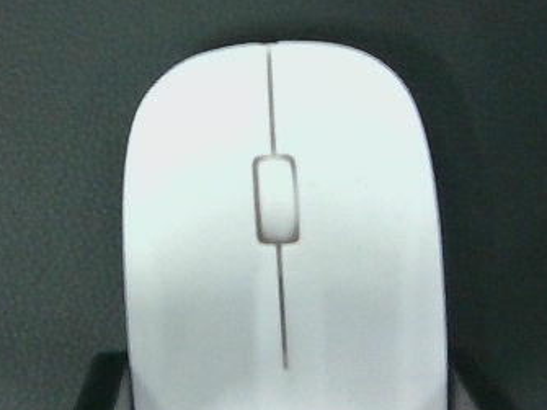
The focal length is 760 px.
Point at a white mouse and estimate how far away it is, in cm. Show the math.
Position in the image: (286, 286)
Edges: (124, 274), (441, 274)
Size in pixels = 441 - 124 = 317 px
Real size: about 5.8 cm
Distance from the camera = focal length * real size / size in pixels = 760 * 5.8 / 317 = 13.9 cm
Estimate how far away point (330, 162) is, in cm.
13.7
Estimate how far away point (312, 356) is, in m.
0.14
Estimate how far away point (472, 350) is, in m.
0.16
